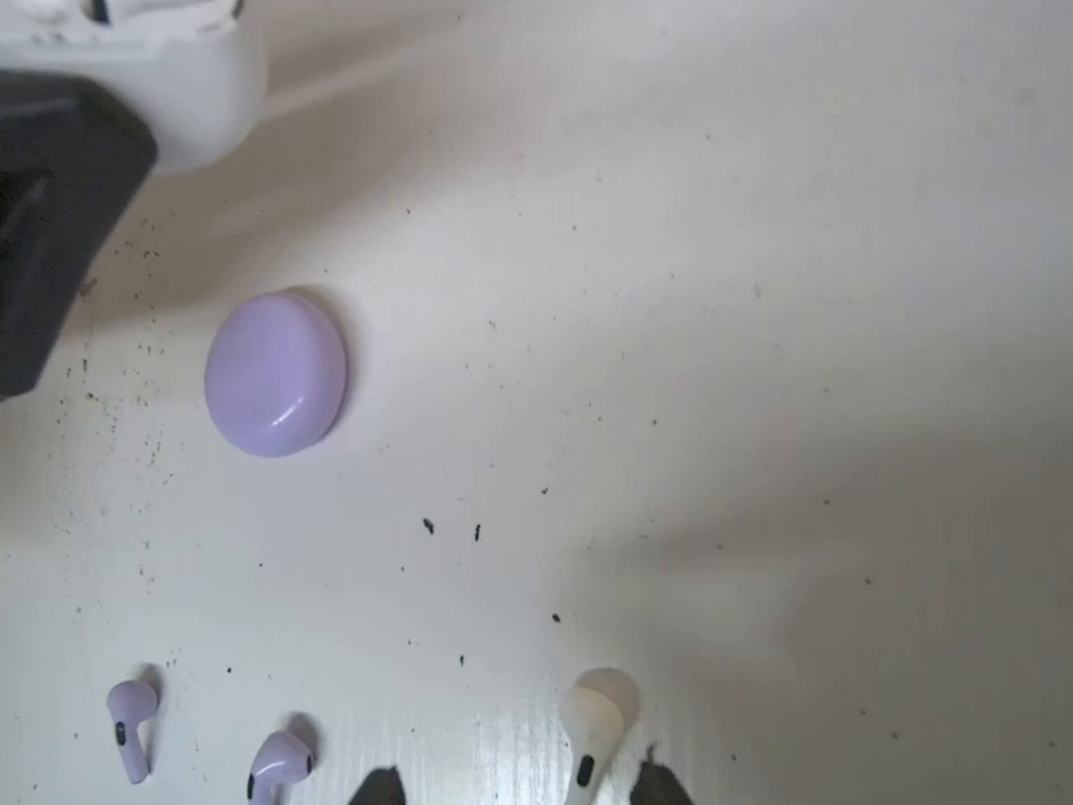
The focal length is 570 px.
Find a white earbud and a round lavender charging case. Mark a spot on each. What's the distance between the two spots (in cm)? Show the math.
White earbud: pixel (591, 716), depth: about 13.7 cm
Round lavender charging case: pixel (273, 373), depth: about 17.2 cm
Gap in the image plane: about 12.3 cm
Depth gap = 17.2 - 13.7 = 3.5 cm
Straight-line distance = sqrt(gap in the image plane^2 + depth gap^2) = sqrt(12.3^2 + 3.5^2) = 12.8 cm
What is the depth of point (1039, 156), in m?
0.124
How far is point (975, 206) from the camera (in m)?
0.127
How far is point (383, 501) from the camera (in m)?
0.177
